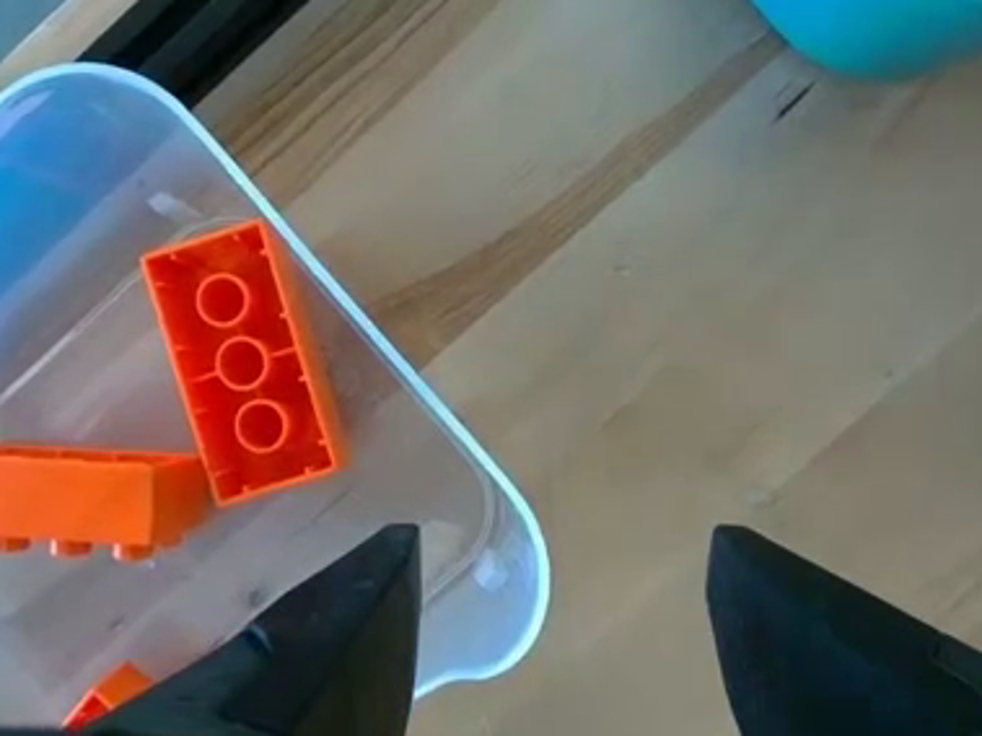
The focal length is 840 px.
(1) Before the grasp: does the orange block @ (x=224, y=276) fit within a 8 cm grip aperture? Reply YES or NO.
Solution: YES.
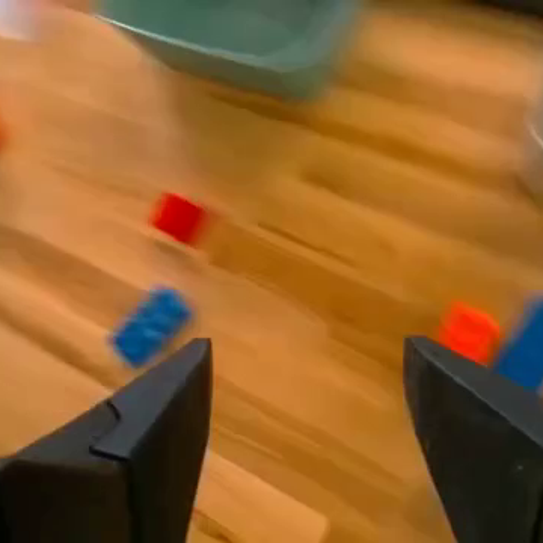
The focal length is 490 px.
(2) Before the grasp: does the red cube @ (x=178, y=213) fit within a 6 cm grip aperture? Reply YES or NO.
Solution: YES.
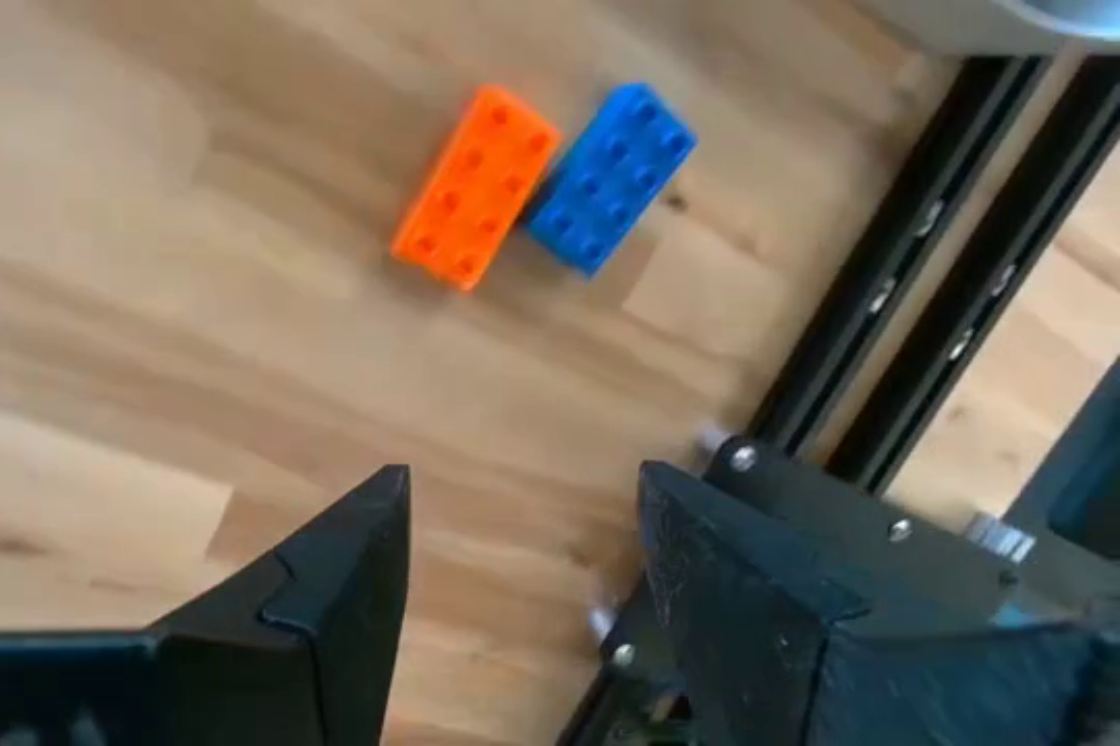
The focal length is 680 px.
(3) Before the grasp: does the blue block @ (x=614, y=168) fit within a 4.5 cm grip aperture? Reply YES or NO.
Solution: YES.
